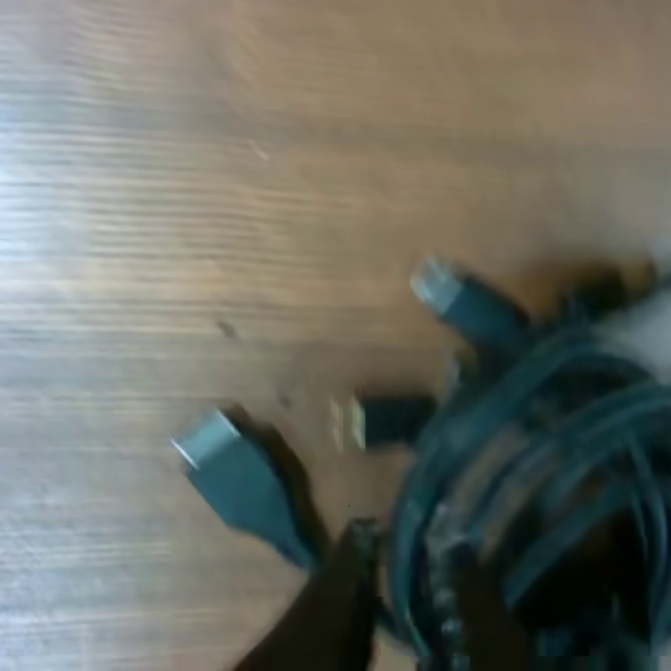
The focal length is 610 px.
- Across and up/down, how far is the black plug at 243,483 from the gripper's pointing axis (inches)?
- left 1.7 in; down 1.3 in
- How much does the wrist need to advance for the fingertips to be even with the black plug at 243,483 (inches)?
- 2.2 in
